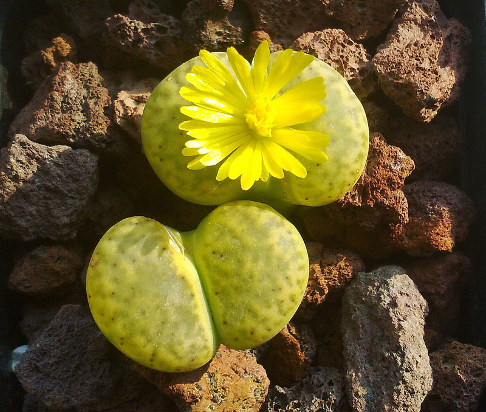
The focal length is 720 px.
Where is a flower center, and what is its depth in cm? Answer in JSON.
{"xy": [260, 116], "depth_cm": 9.0}
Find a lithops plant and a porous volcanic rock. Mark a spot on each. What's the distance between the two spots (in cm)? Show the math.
Lithops plant: at (256, 129), depth ≈ 9.0 cm
Porous volcanic rock: at (366, 206), depth ≈ 10.3 cm
Gap in the image plane ≈ 1.9 cm
Depth gap = 10.3 − 9.0 = 1.3 cm
Distance = √(gap in the image plane² + depth gap²) = √(1.9² + 1.3²) = 2.3 cm
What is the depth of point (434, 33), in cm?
11.1
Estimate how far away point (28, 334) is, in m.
0.10
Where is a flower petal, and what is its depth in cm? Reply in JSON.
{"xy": [242, 72], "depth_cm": 9.0}
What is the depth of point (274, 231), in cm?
9.2
